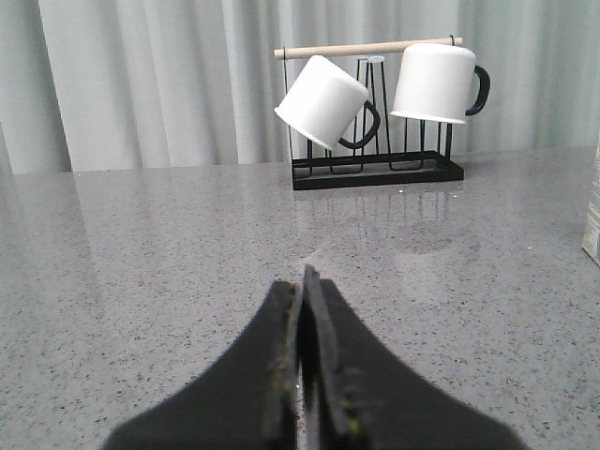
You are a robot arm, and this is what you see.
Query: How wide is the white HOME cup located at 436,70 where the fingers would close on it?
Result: Approximately 8.3 cm.
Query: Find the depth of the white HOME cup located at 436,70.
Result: Approximately 52.8 cm.
